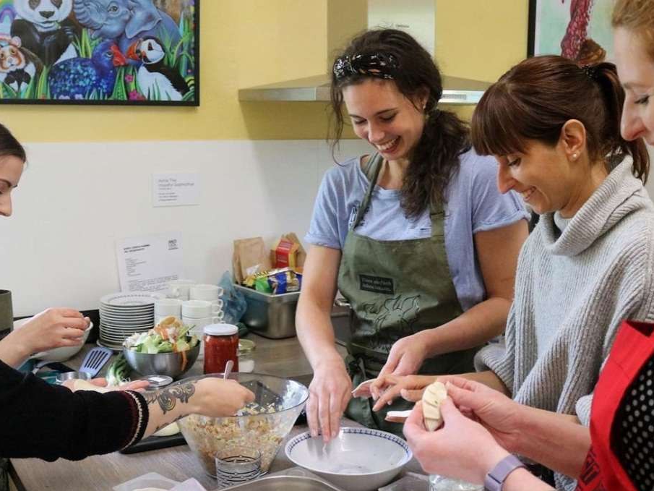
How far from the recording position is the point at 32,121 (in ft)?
8.42

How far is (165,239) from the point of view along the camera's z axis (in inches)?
112

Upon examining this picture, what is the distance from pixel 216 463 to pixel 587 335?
717mm

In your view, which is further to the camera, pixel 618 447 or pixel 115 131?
pixel 115 131

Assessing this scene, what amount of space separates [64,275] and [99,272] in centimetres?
12

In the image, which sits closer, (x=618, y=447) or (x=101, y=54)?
(x=618, y=447)

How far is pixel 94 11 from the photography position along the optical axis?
102 inches

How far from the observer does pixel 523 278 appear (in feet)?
5.14

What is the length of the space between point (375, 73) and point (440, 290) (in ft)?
1.78

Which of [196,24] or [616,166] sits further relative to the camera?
[196,24]

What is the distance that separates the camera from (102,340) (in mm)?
2621

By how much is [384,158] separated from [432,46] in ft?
3.94

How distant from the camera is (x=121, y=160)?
2730mm

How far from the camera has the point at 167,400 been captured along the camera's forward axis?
4.74 ft

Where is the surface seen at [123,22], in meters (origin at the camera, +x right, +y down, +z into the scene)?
(-0.68, -0.74, 2.65)

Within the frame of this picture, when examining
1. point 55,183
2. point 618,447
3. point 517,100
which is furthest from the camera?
point 55,183

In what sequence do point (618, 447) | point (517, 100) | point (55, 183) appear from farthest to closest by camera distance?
point (55, 183) > point (517, 100) > point (618, 447)

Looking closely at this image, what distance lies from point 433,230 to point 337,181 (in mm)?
314

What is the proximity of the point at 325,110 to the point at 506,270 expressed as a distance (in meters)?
1.35

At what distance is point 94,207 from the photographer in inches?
106

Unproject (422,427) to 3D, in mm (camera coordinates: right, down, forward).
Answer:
(152, 289, 1265)

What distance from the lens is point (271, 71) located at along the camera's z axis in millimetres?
2960

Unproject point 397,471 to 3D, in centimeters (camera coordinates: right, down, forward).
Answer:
(13, 41, 144)
